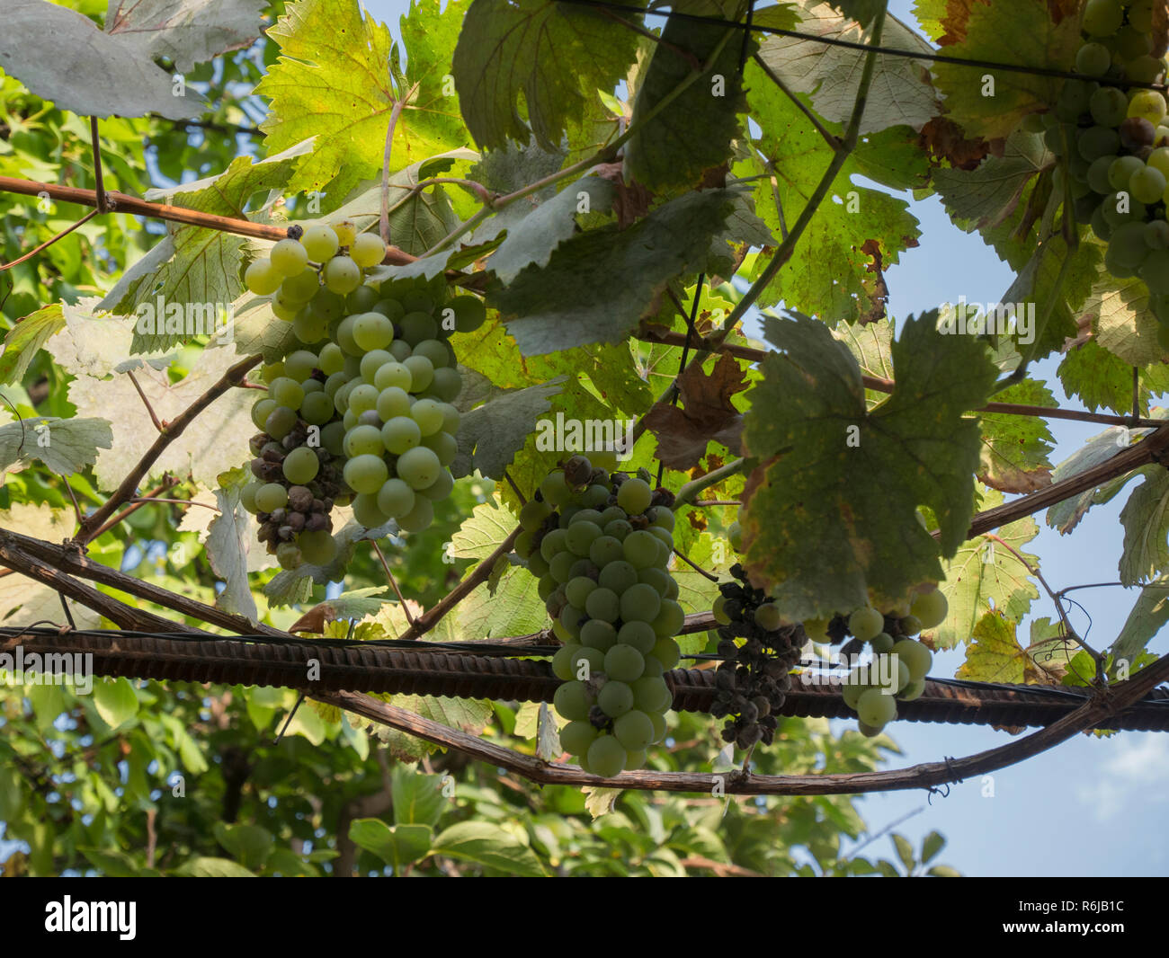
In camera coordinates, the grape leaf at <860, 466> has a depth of 25.9 inches.
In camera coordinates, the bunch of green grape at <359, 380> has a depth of 25.9 inches.
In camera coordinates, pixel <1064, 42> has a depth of 27.0 inches.
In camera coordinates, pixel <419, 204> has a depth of 31.7 inches.
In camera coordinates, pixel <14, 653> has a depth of 32.4 inches.
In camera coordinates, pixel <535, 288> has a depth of 25.8 inches.
